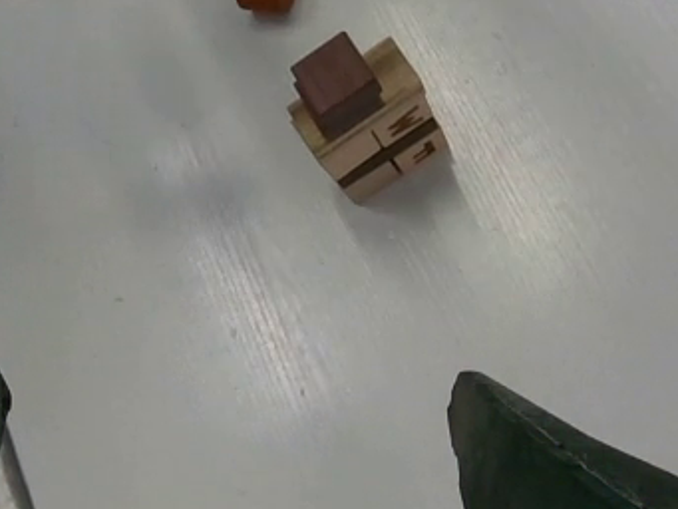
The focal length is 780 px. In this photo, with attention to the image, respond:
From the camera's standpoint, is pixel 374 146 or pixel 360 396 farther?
pixel 360 396

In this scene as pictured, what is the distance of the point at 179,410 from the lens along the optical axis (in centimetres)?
46.2

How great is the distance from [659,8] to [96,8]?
1.179 ft

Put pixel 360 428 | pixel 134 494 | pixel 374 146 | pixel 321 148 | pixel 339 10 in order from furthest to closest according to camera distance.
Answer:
pixel 339 10 → pixel 134 494 → pixel 360 428 → pixel 374 146 → pixel 321 148

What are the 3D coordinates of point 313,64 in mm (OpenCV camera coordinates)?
(-12, -84, 352)

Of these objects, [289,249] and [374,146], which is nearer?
[374,146]

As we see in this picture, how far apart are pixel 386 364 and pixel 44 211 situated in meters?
0.261

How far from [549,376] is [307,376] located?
130 mm

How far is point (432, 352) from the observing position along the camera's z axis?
1.407ft

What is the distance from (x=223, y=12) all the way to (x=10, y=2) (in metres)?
0.182

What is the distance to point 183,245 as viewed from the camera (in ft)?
1.594

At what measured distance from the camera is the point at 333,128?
364mm

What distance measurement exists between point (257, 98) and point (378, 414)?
20.9 cm

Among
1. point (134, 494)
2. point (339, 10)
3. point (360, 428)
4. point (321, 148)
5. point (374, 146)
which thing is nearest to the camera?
point (321, 148)

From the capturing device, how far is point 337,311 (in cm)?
44.9

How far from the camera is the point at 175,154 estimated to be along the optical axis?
0.501 meters

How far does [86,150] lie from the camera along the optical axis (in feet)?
1.713

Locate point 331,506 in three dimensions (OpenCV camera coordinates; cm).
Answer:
(-0.5, 13.8, 42.6)

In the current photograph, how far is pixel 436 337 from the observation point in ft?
1.411

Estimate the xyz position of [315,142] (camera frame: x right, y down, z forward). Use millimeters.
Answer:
(-12, -53, 376)

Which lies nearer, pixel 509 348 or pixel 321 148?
pixel 321 148

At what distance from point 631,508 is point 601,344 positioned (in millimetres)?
337

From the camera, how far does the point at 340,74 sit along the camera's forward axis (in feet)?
1.138
